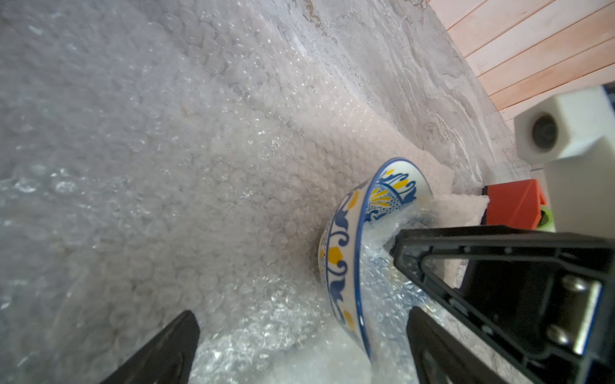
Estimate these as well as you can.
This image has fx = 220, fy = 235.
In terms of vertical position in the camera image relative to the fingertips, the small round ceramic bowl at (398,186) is further up.
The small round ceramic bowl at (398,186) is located 10.7cm from the end effector's fingertips.
